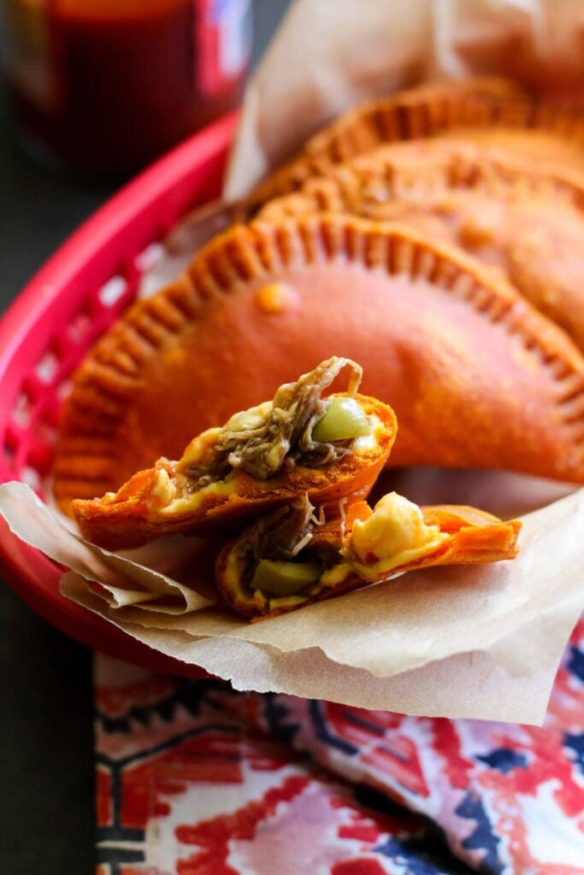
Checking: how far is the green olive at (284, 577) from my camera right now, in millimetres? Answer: About 376 mm from the camera.
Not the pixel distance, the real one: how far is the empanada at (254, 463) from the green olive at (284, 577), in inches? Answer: approx 1.4 in
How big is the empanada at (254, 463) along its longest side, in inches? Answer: It's 2.9 in long.
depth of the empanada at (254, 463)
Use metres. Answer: Looks like 0.356 m.
